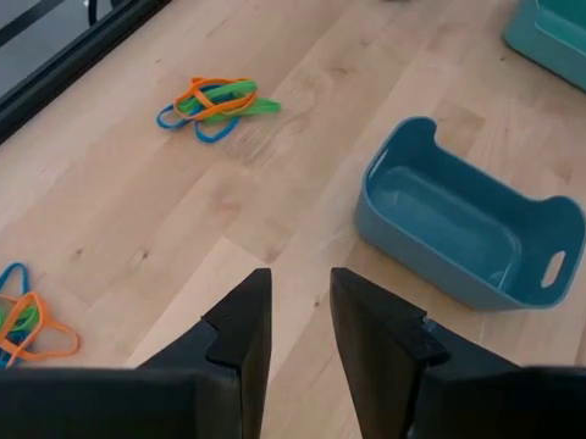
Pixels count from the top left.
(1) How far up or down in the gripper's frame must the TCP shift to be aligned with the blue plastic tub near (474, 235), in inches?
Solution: In the gripper's frame, the vertical correction needed to align with the blue plastic tub near (474, 235) is 2.7 in down.
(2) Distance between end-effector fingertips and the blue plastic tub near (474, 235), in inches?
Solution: Around 11.0 in to the blue plastic tub near (474, 235).
